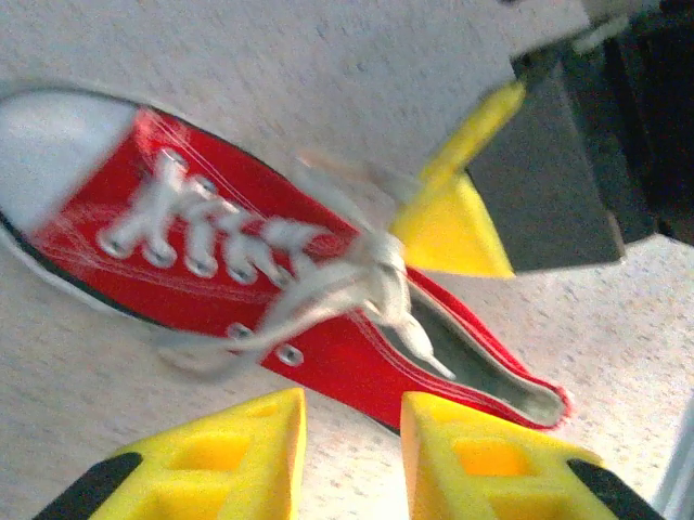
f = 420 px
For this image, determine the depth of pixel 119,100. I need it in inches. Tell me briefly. The distance from the camera to pixel 119,100 is 6.6 in.
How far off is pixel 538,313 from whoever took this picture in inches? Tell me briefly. The camera is separated from pixel 538,313 by 9.7 in.
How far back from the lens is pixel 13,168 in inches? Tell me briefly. In camera coordinates, pixel 13,168 has a depth of 5.8 in.
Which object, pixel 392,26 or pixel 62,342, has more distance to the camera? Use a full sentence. Of pixel 392,26 and pixel 62,342, the camera is farther from pixel 392,26.
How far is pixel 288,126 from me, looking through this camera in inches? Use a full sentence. The estimated depth of pixel 288,126 from the camera is 9.2 in.
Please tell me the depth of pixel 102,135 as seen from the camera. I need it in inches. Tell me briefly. The camera's distance to pixel 102,135 comes out to 6.4 in.
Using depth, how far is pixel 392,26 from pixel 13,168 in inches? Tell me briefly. Pixel 392,26 and pixel 13,168 sit about 9.0 in from each other.
